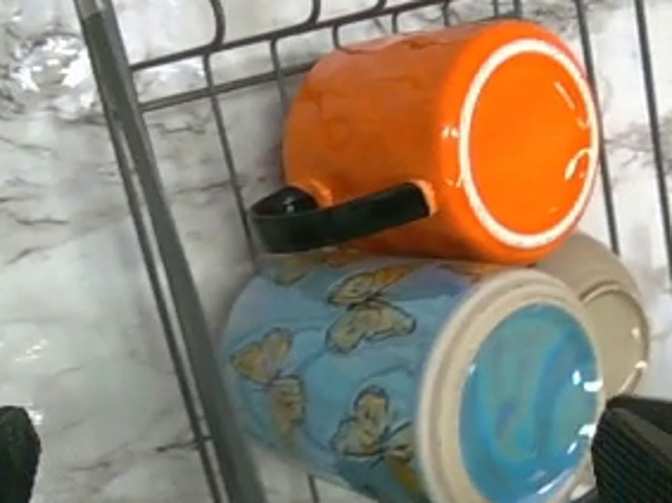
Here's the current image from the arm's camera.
### What vertical direction in the picture is the orange mug at pixel [449, 141] from the blue mug at pixel [433, 385], up or down?
up

### Is the 4 centimeters opening of the gripper wide enough for the orange mug at pixel [449, 141]? Reply YES or NO.
NO

